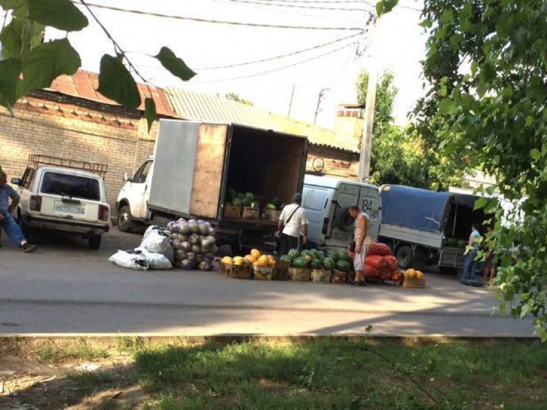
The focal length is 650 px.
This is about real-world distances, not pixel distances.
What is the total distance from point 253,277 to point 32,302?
563 cm

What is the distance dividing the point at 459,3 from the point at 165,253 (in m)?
10.0

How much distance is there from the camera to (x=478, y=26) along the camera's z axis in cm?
420

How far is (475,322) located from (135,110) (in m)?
10.5

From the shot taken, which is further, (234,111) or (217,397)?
(234,111)

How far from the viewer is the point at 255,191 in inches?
700

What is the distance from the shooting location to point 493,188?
183 inches

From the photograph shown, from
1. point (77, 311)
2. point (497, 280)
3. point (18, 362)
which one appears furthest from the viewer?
point (77, 311)

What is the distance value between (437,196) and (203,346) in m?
14.3

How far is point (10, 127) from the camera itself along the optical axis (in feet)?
63.8

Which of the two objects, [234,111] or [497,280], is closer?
[497,280]

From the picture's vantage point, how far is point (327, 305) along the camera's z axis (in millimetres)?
11180

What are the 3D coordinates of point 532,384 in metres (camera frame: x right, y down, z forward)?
(2.79, 1.93, 7.01)

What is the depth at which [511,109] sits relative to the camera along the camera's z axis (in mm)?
4148

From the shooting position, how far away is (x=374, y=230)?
1868cm

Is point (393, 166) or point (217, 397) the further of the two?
point (393, 166)

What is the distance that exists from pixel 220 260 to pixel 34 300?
18.5 ft

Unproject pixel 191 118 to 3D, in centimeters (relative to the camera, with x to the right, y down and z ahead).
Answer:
(-301, -319, 2392)

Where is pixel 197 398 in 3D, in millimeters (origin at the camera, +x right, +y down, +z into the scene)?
(-586, 1497, 5040)

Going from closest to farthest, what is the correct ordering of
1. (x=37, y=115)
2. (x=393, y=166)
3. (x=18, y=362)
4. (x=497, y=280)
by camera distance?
1. (x=497, y=280)
2. (x=18, y=362)
3. (x=37, y=115)
4. (x=393, y=166)

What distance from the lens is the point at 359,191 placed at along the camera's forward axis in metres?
18.2

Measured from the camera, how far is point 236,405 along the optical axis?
199 inches

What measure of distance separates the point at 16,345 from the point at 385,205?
16.7 meters
